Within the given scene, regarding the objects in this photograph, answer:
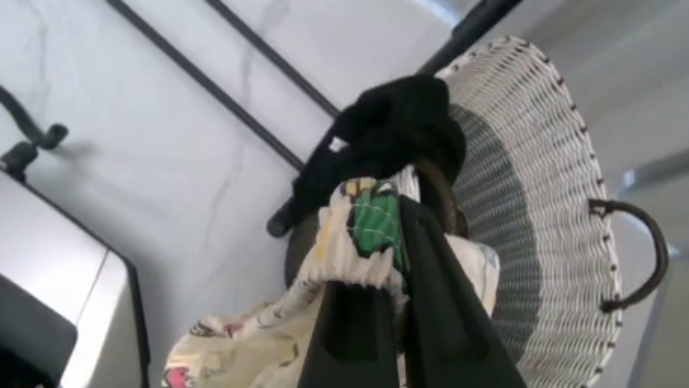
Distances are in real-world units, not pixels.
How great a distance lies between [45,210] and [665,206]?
4.557 feet

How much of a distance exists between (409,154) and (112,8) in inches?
27.82

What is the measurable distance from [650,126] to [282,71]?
841 millimetres

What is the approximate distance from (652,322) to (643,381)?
176 mm

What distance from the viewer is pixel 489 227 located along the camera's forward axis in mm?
846

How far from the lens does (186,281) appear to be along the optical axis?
2.751 ft

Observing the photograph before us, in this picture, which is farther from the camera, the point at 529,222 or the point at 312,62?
the point at 312,62

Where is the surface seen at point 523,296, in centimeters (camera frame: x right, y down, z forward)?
(28.7, 16.4, 76.4)

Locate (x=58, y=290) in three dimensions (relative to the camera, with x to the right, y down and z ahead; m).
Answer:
(-0.322, 0.109, 0.539)

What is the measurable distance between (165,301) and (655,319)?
122.4cm

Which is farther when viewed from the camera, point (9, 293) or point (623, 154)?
point (623, 154)

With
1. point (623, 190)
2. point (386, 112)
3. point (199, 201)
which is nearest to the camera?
point (386, 112)

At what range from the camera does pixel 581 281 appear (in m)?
0.663

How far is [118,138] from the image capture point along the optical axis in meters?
0.854

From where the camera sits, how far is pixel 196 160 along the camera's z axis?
2.949 feet

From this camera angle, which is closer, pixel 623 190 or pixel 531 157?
pixel 531 157

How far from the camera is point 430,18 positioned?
1217mm

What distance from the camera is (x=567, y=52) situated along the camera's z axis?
3.609 ft

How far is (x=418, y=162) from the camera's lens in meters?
0.494

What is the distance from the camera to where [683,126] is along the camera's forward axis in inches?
42.12

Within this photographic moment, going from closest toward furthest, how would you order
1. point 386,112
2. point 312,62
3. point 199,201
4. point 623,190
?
point 386,112
point 199,201
point 312,62
point 623,190

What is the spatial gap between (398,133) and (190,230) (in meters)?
0.525

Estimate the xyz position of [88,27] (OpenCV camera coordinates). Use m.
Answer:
(-0.455, -0.294, 0.880)
